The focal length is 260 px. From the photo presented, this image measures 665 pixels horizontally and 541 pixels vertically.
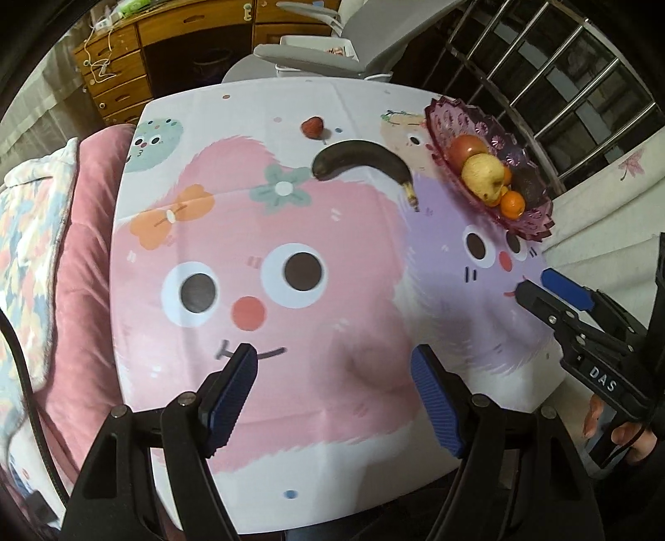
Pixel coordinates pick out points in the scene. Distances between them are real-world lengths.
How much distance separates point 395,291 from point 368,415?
0.445 feet

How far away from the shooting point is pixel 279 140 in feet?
0.980

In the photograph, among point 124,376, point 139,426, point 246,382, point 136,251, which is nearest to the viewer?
point 139,426

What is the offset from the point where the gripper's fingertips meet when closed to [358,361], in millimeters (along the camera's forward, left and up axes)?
(118, -28, -45)

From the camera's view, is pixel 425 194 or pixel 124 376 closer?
pixel 124 376

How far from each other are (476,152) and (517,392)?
355 millimetres

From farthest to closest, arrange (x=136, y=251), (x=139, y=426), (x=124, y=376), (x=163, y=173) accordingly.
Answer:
(x=163, y=173) → (x=136, y=251) → (x=124, y=376) → (x=139, y=426)

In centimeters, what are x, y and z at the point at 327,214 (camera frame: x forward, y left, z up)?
(28.2, 0.4, 7.6)

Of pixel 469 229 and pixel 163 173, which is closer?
pixel 163 173

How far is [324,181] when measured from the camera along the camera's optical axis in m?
0.293

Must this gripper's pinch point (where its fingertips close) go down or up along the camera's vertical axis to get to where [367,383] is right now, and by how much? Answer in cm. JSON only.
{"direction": "down", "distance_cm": 6.7}

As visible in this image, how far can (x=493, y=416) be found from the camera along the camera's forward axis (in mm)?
64

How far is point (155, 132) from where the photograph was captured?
26.7cm

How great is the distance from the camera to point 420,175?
33.0 cm

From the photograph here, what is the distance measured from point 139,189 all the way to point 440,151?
38.1 cm

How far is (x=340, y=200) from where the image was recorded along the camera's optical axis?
291 mm

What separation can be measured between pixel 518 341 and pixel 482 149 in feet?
0.942

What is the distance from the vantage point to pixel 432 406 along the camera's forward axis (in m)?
0.087

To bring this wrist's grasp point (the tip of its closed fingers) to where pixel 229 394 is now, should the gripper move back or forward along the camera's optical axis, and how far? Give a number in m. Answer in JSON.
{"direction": "back", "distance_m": 0.050}

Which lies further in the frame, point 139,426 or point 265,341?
point 265,341

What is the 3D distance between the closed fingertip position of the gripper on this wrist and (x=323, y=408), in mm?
134

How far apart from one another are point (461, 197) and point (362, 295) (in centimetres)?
23.1

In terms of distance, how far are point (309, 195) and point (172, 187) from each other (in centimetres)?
17.3

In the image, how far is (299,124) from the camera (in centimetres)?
31.3

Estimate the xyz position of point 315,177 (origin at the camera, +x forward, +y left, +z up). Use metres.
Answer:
(0.291, 0.019, 0.127)

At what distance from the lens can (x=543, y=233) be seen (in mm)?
273

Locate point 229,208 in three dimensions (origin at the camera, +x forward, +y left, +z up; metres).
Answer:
(0.262, 0.113, 0.082)
